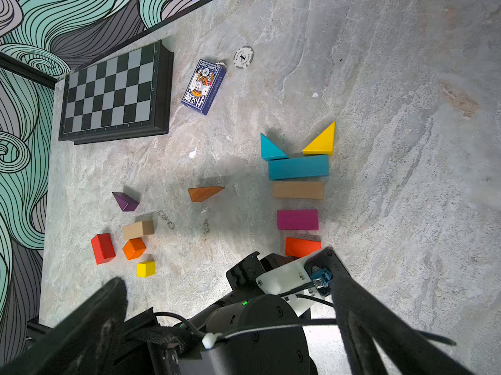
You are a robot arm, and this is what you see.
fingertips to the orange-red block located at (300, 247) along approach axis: 18.5 cm
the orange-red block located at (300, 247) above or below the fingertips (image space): above
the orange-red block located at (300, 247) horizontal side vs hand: right
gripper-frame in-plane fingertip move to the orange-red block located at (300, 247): right by 10.9 cm, down by 13.4 cm
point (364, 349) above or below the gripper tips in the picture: below
